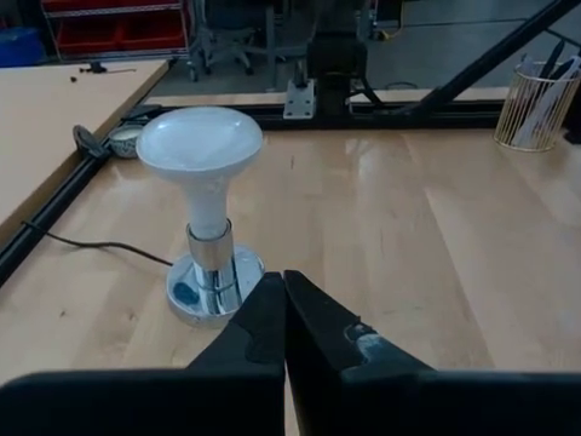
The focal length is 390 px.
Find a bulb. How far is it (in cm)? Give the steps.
Position in the image: (200, 143)
Endpoints: (137, 140), (230, 180)
Span in pixels = sqrt((230 - 137)**2 + (180 - 140)**2) = 101 px
Physical span ~ 7.4 cm
Distance from the camera = focal length * physical span / span in pixels = 390 * 7.4 / 101 = 28.6 cm
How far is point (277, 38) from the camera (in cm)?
303.8
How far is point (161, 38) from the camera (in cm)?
309.0
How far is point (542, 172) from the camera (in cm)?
51.8
